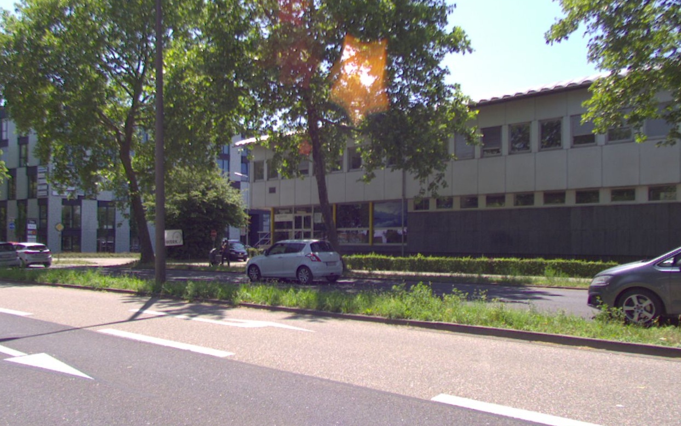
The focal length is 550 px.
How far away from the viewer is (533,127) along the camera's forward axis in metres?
27.8

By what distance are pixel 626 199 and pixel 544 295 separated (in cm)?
1406

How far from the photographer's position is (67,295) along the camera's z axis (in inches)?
597

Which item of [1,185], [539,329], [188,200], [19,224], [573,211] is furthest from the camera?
[19,224]

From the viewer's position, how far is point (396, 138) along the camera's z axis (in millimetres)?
21047

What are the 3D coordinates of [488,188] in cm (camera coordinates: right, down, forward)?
(770, -124, 2913)

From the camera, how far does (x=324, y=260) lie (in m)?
17.8

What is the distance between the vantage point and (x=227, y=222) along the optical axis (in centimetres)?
4561

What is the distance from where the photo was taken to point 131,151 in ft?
103

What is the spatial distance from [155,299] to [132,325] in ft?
15.1

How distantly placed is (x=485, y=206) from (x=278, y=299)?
2034 centimetres

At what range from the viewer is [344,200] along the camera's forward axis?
35.1m

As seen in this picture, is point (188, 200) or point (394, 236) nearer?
point (394, 236)

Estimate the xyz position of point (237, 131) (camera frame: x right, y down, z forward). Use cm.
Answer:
(-487, -372, 2555)

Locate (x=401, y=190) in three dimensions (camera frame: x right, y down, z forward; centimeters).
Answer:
(352, -126, 3246)

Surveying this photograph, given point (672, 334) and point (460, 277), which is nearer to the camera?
point (672, 334)

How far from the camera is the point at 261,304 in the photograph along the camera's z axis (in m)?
11.8

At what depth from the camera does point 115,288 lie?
51.3 feet

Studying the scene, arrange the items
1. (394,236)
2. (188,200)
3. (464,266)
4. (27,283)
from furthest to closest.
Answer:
(188,200) → (394,236) → (464,266) → (27,283)

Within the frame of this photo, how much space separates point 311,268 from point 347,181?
17.5 meters

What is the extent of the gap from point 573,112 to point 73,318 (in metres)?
24.0

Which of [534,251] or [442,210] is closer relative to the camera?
[534,251]

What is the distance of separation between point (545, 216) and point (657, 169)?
16.8 feet
